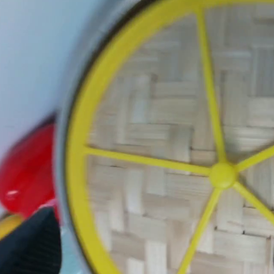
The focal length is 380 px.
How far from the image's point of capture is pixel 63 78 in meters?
0.321

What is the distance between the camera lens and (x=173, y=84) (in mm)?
237

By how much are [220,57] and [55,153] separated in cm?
13.4

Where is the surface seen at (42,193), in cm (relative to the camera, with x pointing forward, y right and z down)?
(30.2, -7.3, 4.4)

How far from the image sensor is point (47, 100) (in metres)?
0.326

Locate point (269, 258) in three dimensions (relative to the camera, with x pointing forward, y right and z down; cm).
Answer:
(20.8, 7.3, 6.7)

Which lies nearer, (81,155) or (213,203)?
(213,203)

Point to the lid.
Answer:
[268, 110]

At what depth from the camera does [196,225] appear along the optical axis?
0.751ft

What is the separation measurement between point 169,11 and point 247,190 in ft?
0.374

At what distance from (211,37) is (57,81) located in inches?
5.75

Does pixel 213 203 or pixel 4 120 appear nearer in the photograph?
pixel 213 203

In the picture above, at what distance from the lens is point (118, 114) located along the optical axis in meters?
0.254

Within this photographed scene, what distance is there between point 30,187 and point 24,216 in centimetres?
2.6

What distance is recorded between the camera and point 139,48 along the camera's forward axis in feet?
0.800

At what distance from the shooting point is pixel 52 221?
0.359 feet

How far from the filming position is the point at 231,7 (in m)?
0.215

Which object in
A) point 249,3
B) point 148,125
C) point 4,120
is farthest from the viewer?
point 4,120
